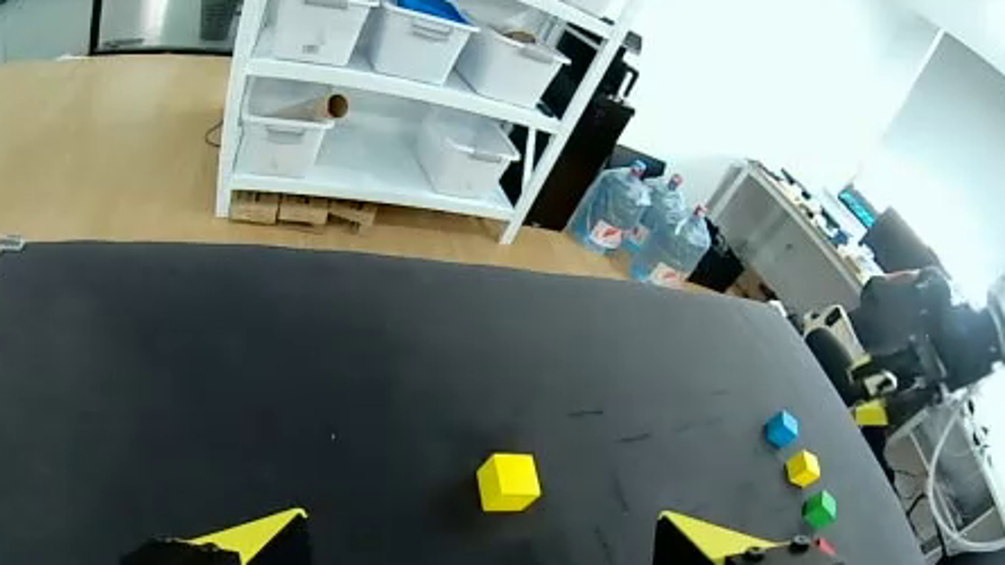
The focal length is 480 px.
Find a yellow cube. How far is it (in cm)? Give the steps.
Pixel: (507, 475)
Endpoints: (479, 487), (536, 477)
Span in pixels = √((536 − 479)² + (487 − 477)²) = 58 px
Actual span ≈ 3.9 cm
Depth = focal length × actual span / span in pixels = 480 × 3.9 / 58 = 32.3 cm
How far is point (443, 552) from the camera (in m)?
0.278
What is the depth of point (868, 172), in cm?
240.3
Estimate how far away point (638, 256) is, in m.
2.188
